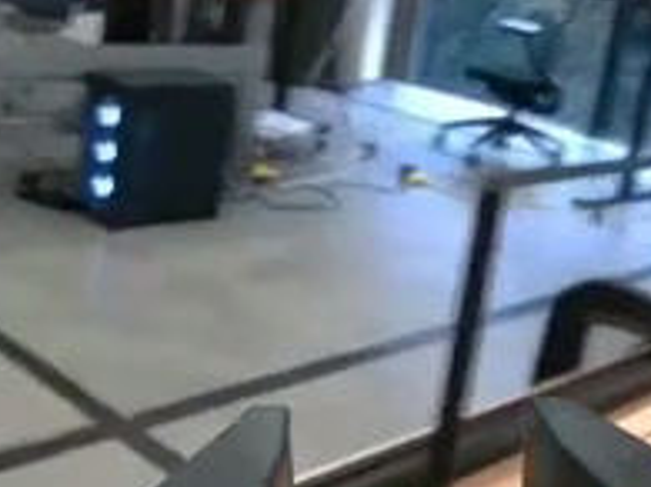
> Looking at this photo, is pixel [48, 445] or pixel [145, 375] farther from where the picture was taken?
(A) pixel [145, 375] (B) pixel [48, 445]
(A) pixel [145, 375]
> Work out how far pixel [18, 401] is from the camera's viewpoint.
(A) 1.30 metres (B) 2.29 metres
(B) 2.29 metres
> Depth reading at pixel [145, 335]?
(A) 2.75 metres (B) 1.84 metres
(A) 2.75 metres
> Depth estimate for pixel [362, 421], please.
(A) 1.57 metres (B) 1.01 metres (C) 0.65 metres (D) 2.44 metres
(D) 2.44 metres
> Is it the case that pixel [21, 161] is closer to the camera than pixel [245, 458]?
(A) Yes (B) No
(B) No
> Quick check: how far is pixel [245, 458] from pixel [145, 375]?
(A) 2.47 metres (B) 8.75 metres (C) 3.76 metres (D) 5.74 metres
(A) 2.47 metres
